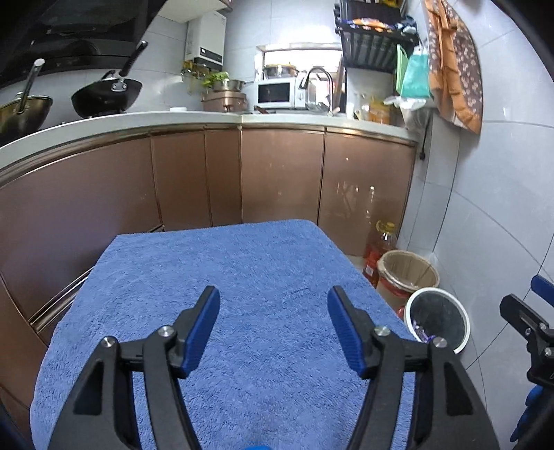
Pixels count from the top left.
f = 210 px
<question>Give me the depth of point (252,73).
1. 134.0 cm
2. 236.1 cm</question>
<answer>1.</answer>
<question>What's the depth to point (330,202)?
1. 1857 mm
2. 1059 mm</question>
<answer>2.</answer>
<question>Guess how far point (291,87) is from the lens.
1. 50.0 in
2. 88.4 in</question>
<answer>1.</answer>
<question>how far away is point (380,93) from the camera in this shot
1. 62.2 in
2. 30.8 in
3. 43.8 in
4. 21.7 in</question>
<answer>3.</answer>
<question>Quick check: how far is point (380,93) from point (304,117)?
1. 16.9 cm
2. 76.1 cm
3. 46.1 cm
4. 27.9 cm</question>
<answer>2.</answer>
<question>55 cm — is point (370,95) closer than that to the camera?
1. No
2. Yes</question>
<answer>1.</answer>
